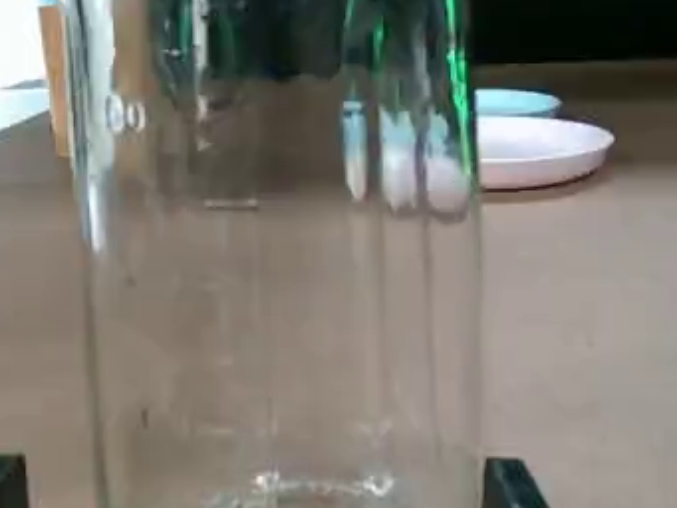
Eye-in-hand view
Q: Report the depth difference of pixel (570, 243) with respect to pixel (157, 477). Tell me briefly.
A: Around 260 mm deeper.
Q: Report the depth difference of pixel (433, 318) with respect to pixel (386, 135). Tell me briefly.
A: Around 70 mm deeper.
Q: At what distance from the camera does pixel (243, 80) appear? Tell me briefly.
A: It's roughly 120 mm from the lens.
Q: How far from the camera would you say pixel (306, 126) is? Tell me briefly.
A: It's about 125 mm away.
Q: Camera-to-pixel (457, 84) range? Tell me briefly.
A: It's 137 mm away.
